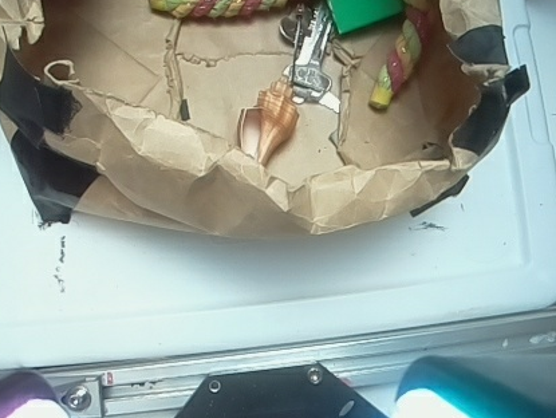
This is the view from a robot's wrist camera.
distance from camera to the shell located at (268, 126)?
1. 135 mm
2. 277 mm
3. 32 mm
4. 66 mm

2

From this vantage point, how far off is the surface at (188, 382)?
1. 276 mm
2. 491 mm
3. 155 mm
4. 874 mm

1

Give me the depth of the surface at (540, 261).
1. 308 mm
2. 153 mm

1

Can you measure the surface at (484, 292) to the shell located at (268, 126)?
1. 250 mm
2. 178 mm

2

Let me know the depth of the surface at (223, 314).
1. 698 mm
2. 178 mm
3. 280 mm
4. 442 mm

3

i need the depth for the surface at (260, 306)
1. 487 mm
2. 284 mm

2

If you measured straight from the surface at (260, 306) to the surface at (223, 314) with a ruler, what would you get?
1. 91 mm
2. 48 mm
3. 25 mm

3

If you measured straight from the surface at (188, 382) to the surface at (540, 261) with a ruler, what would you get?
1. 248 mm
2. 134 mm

1

